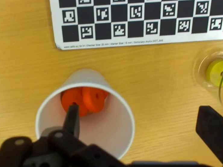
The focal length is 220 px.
Estimate the distance from the camera to the surface at column 187, row 98. [cm] Round it. Return JSON.

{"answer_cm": 32}

please estimate depth for the surface at column 131, row 26
[cm] Round it. Return JSON.

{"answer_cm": 27}

What distance separates the surface at column 58, row 84 from the camera? [cm] Round it. Return JSON.

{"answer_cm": 29}

